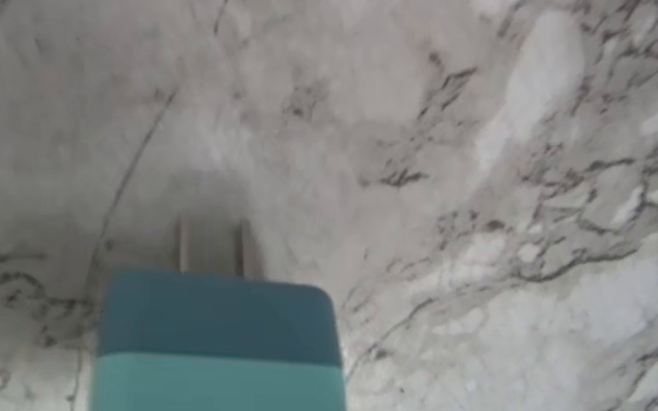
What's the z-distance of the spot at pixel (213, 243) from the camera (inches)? 4.4 inches
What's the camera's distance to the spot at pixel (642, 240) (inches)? 6.4 inches
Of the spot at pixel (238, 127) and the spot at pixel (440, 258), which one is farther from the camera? the spot at pixel (440, 258)
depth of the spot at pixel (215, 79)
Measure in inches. 4.1 inches
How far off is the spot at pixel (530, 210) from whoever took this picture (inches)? 5.7 inches
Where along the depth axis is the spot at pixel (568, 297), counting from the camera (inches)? 6.2 inches
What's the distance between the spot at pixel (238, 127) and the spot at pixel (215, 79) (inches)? 0.4 inches
